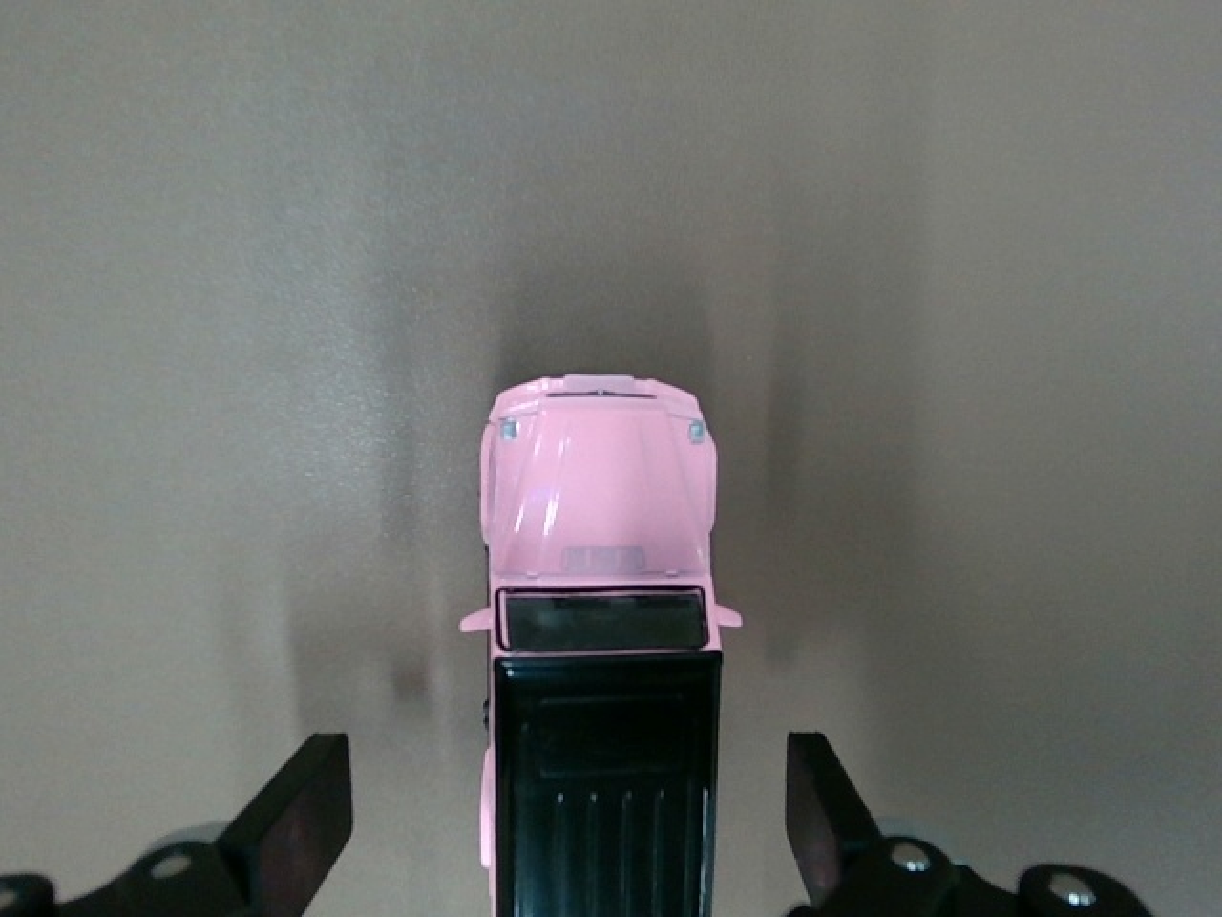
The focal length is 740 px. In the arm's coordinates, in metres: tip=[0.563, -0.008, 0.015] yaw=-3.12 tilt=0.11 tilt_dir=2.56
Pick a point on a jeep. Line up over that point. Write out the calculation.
Jeep: pixel (602, 631)
Where the gripper would land: (570, 746)
Gap right in the image ≈ 0.007 m
Gap up in the image ≈ 0.034 m
Image right, in the arm's axes = (cos(yaw), sin(yaw)) = (cos(-3.12), sin(-3.12)) = (-1.000, -0.022)
Image up, in the arm's axes = (-sin(yaw), cos(yaw)) = (0.022, -1.000)
Move = gap right · image right + gap up · image up = 0.007 · (-1.000, -0.022) + 0.034 · (0.022, -1.000) = (-0.006, -0.034) m
Goal = tip + move = (0.563, -0.008) + (-0.006, -0.034) = (0.557, -0.042) m
Distance to move = √((-0.006)² + (-0.034)²) = 0.035 m
Lined up before the move (within 0.02 m)? 0.035 ≥ 0.02, so no
